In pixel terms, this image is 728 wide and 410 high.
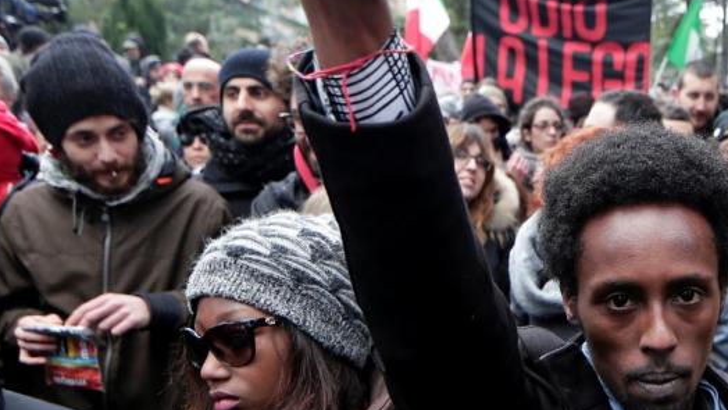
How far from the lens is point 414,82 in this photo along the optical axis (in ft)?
3.40

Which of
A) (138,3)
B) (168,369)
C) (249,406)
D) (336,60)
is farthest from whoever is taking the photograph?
(138,3)

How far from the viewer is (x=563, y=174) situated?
145cm

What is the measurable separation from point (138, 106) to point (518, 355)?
2.06 metres

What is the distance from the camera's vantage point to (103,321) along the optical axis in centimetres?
239

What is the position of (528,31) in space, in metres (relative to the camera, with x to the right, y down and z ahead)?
(1.31, -1.38, 7.25)

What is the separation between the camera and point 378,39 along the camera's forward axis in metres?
1.02

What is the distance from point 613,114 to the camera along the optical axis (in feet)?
14.1

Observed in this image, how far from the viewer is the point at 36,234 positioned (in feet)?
9.44

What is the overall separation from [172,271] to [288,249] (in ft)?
3.71

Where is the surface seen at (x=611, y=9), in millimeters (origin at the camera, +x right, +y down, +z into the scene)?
(1911, -1512, 6960)

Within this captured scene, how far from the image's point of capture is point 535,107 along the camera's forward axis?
5.56 metres

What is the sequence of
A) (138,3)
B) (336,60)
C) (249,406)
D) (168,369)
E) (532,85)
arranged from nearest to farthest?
1. (336,60)
2. (249,406)
3. (168,369)
4. (532,85)
5. (138,3)

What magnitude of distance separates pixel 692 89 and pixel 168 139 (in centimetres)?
349

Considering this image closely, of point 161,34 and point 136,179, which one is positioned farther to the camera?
point 161,34

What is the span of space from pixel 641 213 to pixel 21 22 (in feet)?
35.8

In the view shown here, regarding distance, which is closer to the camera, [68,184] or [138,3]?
[68,184]

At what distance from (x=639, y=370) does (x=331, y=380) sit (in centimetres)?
70

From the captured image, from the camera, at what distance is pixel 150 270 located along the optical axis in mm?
2871

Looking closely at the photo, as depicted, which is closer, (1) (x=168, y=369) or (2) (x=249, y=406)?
(2) (x=249, y=406)

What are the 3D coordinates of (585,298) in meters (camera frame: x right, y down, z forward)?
(0.33, 0.14, 1.33)

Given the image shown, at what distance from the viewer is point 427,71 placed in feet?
3.40
